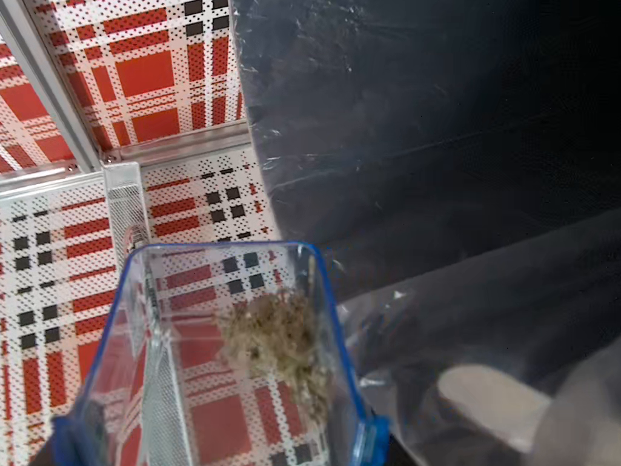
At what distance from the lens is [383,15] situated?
8.52 inches

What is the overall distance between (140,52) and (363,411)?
0.487 metres

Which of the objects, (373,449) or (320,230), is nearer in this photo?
(373,449)

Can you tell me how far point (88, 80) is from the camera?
455 mm

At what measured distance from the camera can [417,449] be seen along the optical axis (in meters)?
0.132

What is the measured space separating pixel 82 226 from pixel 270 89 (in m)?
0.519

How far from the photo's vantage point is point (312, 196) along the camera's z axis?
0.220m

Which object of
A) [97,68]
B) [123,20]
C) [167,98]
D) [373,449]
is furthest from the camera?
[167,98]

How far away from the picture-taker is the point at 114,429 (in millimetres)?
89

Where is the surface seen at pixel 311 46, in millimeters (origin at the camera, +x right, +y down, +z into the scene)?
(-1, -94, 219)

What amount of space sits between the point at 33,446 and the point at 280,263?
1.969 feet

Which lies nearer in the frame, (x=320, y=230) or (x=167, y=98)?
(x=320, y=230)

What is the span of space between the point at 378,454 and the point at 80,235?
641 mm

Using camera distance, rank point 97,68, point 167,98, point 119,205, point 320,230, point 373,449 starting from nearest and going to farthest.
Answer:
point 373,449
point 320,230
point 97,68
point 119,205
point 167,98

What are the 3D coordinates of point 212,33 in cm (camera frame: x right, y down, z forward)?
(-12.2, -23.4, 48.1)

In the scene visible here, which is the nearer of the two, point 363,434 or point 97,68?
point 363,434

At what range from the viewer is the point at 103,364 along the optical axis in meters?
0.085

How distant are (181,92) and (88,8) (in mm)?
193

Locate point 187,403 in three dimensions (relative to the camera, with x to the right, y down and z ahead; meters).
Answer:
(-0.034, 0.043, 0.109)

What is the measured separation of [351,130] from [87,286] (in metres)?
0.522

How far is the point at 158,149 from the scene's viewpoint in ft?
2.080

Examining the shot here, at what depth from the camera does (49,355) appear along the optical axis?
21.35 inches

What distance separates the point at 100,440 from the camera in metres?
0.081
